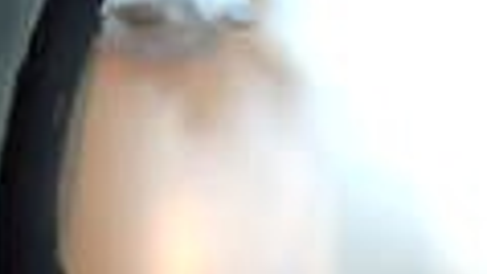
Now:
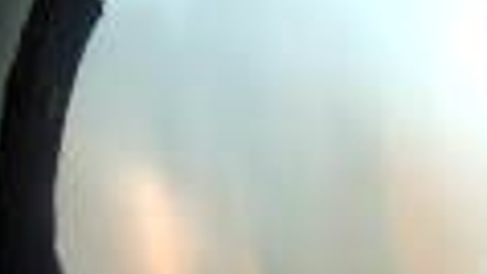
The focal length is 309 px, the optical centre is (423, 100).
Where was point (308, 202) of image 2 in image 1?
out of view
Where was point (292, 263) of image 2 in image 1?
out of view
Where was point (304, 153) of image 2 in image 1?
out of view
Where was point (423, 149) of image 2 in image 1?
out of view
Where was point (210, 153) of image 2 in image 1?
out of view
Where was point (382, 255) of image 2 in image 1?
out of view
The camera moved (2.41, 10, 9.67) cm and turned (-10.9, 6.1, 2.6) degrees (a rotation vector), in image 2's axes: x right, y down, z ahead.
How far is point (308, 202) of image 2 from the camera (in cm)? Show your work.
In image 1: out of view, so can't triangulate
Depth by eye: about 14.7 cm
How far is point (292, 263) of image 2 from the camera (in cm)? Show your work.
In image 1: out of view, so can't triangulate
Depth by eye: about 14.3 cm
